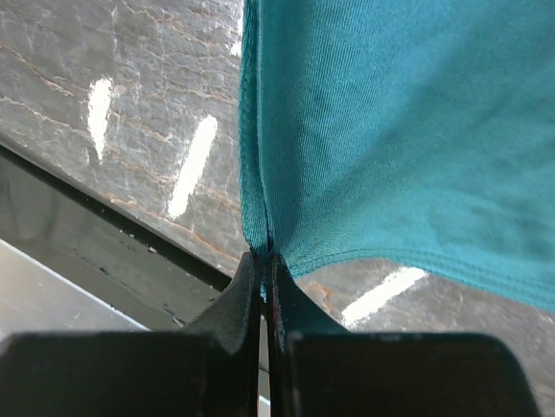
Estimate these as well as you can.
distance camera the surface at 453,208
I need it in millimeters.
Estimated at 152 millimeters.
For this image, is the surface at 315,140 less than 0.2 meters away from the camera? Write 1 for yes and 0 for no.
1
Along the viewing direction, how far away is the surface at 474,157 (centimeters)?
I'd say 14 centimeters.
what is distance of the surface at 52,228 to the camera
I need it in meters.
That's 0.28 meters.
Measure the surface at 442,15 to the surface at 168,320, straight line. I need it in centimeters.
29 centimeters or so.
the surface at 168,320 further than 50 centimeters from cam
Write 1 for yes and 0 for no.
0
